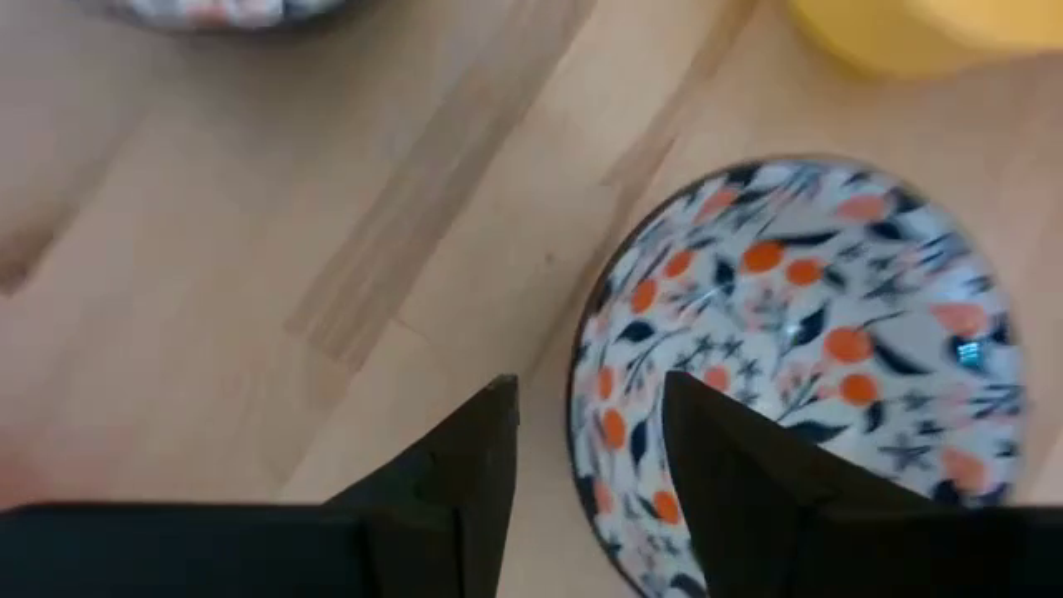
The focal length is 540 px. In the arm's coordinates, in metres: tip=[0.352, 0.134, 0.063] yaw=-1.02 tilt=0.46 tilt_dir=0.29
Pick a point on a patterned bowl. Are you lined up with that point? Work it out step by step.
Patterned bowl: pixel (781, 329)
Going straight down, the gripper lands at: (541, 377)
Offset right in the picture ~ 0.074 m
Offset up in the picture ~ 0.016 m
Picture right, in the arm's axes = (cos(yaw), sin(yaw)) = (cos(-1.02), sin(-1.02)) = (0.523, -0.852)
Picture up, in the arm's axes = (-sin(yaw), cos(yaw)) = (0.852, 0.523)
Move = offset right * picture right + offset up * picture up = 0.074 * (0.523, -0.852) + 0.016 * (0.852, 0.523) = (0.052, -0.055) m
Target = tip + move = (0.352, 0.134) + (0.052, -0.055) = (0.404, 0.079) m
Distance to move = sqrt(0.052**2 + (-0.055)**2) = 0.076 m
Lined up (within 0.02 m)? 0.076 >= 0.02, so no
